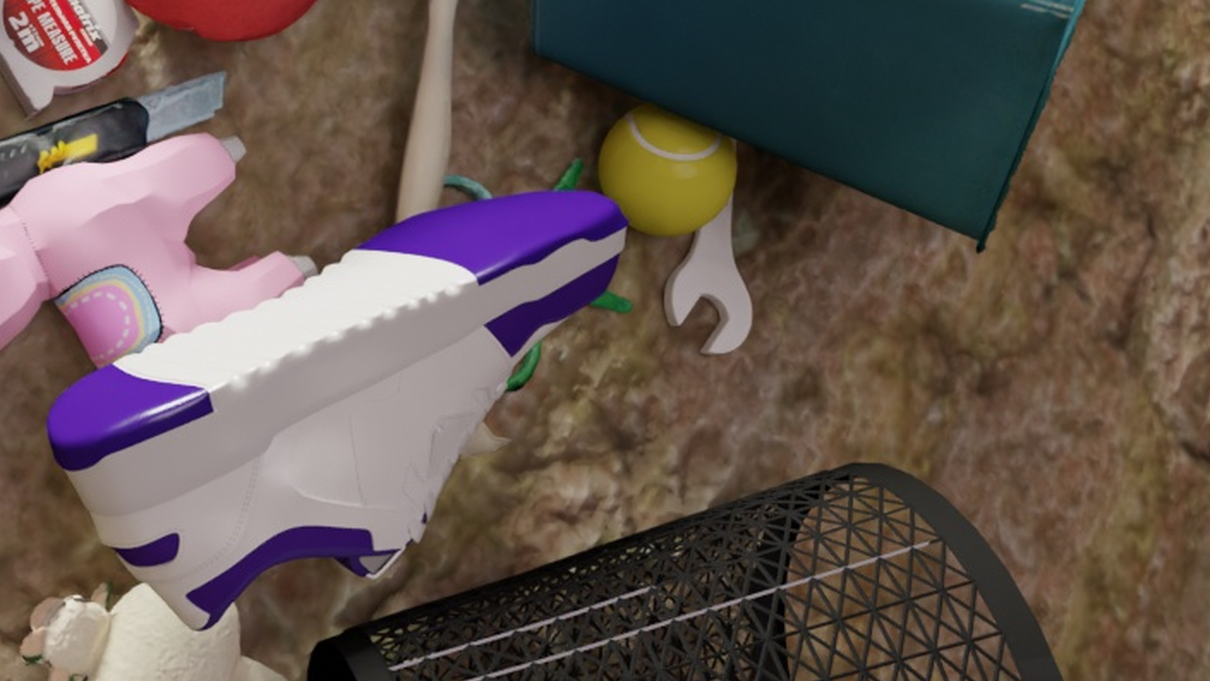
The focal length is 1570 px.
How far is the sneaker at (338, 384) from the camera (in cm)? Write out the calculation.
Edges: (78, 497), (627, 230)
Actual size across the line of sight ≈ 23.6 cm
Size in pixels = √((627 - 78)² + (497 - 230)²) = 610 px
Distance from the camera = focal length · actual size / size in pixels = 1570 · 23.6 / 610 = 60.7 cm
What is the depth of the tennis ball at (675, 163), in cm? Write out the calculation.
Edges: (597, 171), (737, 171)
Actual size across the line of sight ≈ 6.7 cm
Size in pixels = 737 - 597 = 140 px
Distance from the camera = focal length · actual size / size in pixels = 1570 · 6.7 / 140 = 75.1 cm
